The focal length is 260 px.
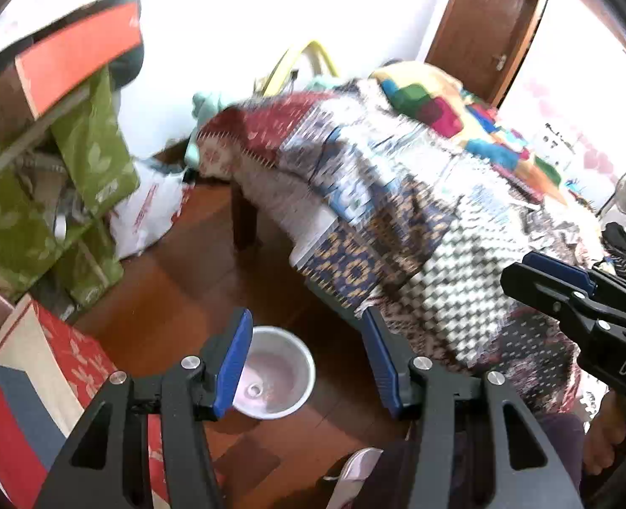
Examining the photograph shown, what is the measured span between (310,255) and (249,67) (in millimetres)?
1033

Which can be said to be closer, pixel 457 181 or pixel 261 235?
pixel 457 181

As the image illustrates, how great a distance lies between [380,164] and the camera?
366 millimetres

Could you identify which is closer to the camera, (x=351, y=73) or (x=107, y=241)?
(x=107, y=241)

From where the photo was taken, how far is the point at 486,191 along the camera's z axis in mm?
461

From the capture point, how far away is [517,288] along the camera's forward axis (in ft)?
0.342

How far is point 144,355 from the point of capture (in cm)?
55.2

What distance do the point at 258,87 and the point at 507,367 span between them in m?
1.377

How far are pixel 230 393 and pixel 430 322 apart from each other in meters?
0.375

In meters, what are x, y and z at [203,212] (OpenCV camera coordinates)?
(-0.388, -0.148, 0.849)

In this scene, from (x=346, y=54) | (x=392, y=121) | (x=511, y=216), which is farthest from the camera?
(x=346, y=54)

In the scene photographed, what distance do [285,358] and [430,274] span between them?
36.5 cm

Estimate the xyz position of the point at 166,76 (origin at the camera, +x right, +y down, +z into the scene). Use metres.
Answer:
(-0.533, -0.647, 0.662)

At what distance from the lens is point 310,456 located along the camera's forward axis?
51.1 centimetres

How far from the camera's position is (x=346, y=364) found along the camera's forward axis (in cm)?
67.1

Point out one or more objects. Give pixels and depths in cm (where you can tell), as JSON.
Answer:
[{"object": "white plastic bag", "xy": [147, 217], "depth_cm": 67.1}, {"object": "red-patterned box", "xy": [72, 356]}, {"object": "white round trash bin", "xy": [297, 349], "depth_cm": 49.6}, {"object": "shoe", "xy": [350, 478]}, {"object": "orange box", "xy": [76, 65]}, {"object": "patterned quilt", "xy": [413, 196], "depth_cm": 38.4}]

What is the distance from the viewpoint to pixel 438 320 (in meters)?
0.368

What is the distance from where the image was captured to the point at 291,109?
401 mm
